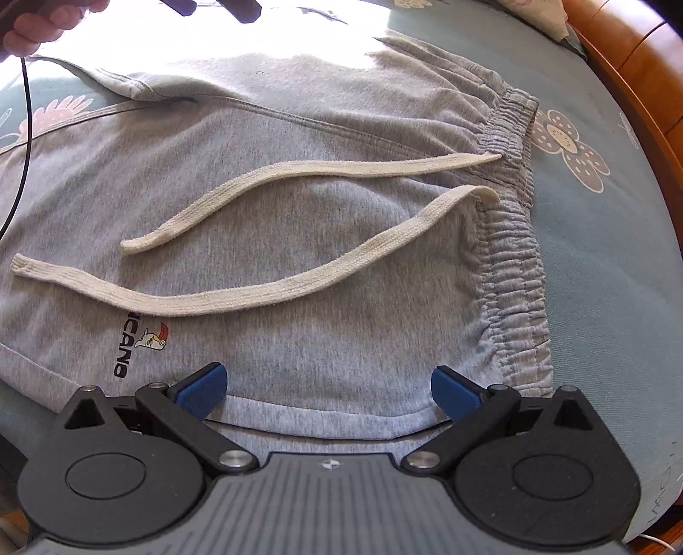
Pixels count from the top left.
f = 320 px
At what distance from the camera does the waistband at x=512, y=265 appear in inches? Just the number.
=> 6.9
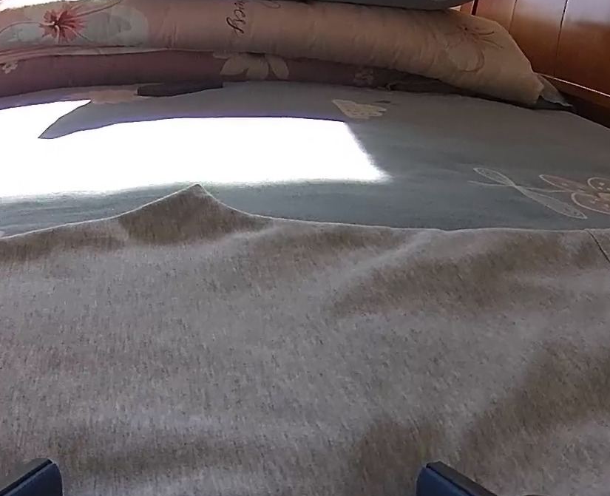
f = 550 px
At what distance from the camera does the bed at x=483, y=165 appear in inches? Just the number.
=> 20.7
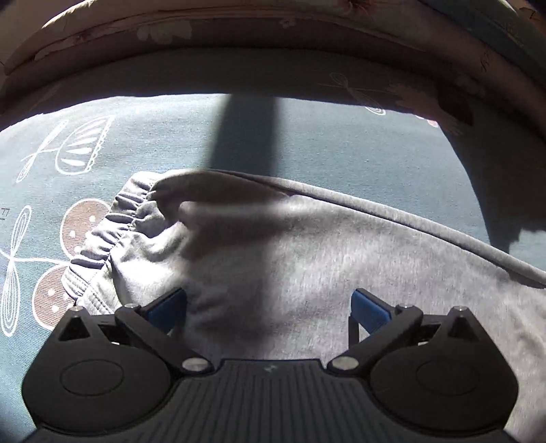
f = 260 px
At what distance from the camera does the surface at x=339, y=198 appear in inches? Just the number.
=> 6.8
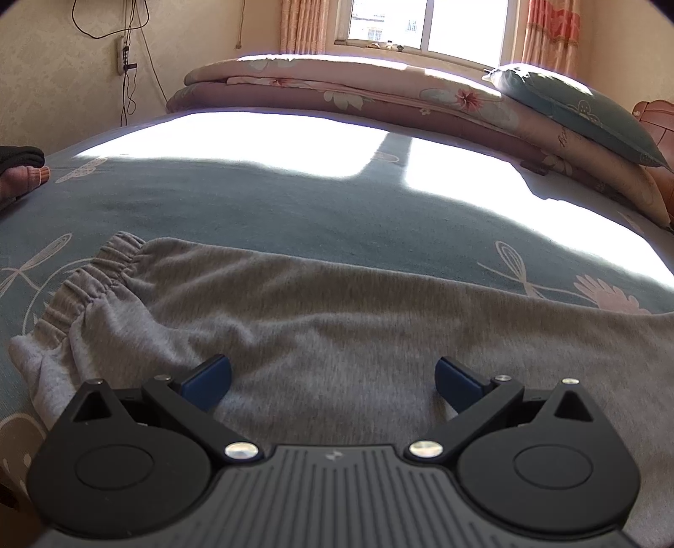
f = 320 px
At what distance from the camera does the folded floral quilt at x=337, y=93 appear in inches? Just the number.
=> 34.2
